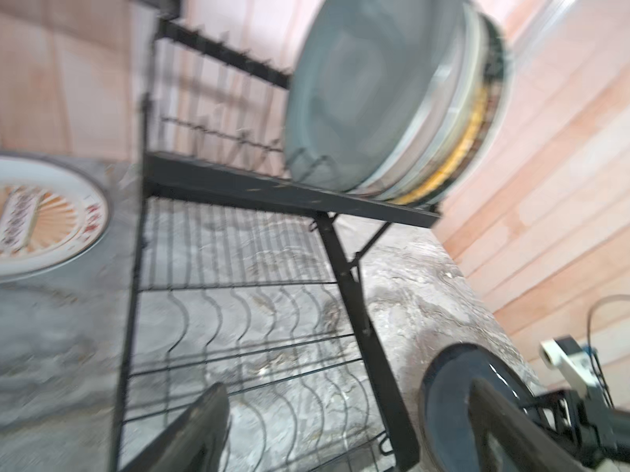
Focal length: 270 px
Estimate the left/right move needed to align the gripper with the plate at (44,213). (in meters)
left: 0.37 meters
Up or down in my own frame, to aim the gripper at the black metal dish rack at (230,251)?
down
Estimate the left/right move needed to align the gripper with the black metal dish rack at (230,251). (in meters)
left: 0.18 meters
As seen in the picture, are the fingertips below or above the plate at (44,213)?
below
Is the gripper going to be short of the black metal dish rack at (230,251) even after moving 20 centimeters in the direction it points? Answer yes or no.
yes
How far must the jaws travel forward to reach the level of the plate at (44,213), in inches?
10 inches
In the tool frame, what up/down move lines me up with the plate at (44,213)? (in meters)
down: 0.03 meters
